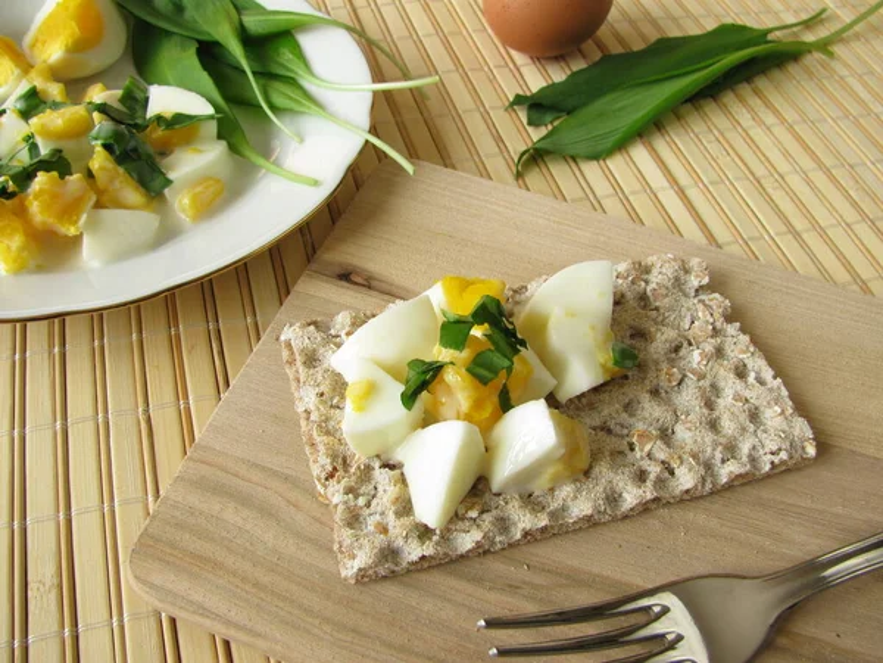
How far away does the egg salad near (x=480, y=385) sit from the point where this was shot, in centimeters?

Approx. 29.3 cm.

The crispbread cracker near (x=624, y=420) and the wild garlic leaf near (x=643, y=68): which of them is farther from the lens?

The wild garlic leaf.

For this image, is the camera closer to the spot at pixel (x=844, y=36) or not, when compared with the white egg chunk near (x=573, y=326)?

Nope.

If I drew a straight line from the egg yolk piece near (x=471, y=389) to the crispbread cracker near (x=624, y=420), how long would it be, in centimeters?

Approx. 4.2 cm.

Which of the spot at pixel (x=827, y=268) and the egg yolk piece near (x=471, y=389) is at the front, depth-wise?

The egg yolk piece near (x=471, y=389).

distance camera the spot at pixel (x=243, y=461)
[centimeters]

Approx. 30.9 cm.

